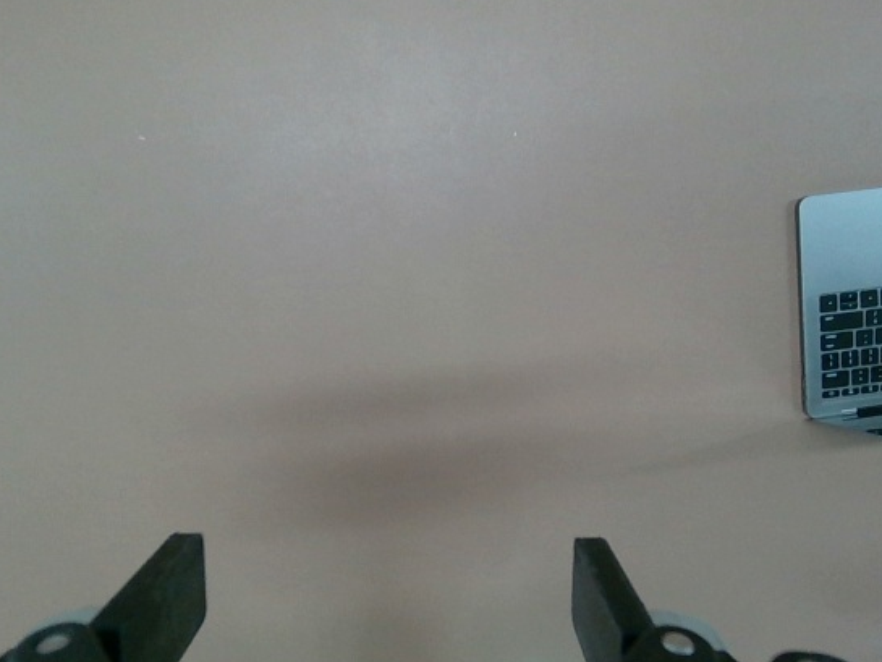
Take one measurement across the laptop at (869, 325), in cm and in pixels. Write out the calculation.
Real span: about 22.8 cm
Endpoints: (869, 190), (869, 431)
Span in the image = 431 - 190 = 241 px
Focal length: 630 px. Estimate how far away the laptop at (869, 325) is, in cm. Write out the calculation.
Distance = focal length * real span / span in the image = 630 * 22.8 / 241 = 59.6 cm
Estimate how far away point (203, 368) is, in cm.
57.8
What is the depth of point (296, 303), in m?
0.571
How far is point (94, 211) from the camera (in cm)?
55.6
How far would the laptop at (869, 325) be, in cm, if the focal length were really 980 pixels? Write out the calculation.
Distance = focal length * real span / span in the image = 980 * 22.8 / 241 = 92.7 cm
